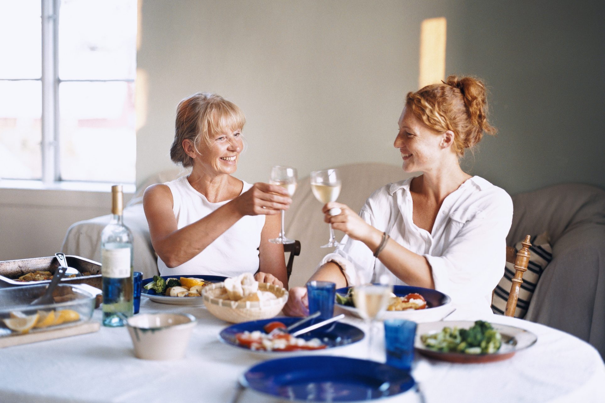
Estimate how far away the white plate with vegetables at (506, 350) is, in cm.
97.7
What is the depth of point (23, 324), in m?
1.031
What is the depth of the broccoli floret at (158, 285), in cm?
141.2
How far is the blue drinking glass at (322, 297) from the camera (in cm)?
114.4
